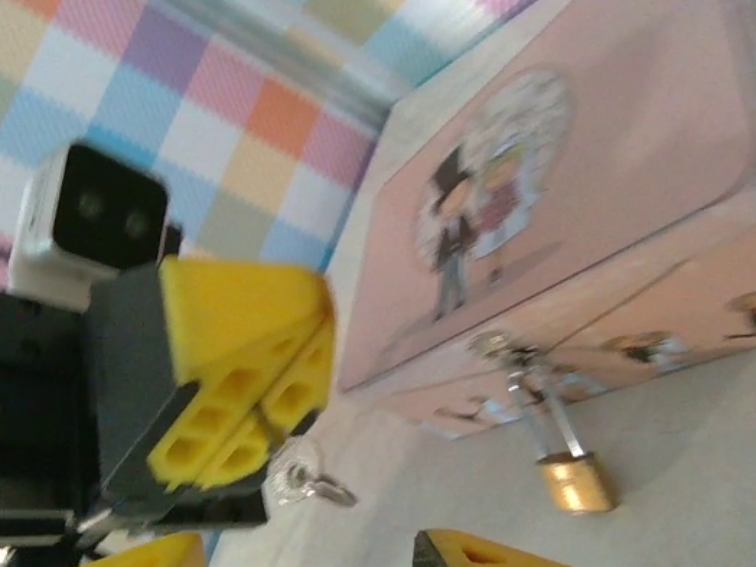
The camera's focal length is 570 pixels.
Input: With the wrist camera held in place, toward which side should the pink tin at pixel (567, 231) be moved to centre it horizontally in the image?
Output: Left
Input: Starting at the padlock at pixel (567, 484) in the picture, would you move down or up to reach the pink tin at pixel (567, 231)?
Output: Up
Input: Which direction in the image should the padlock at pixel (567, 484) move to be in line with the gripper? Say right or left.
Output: Left
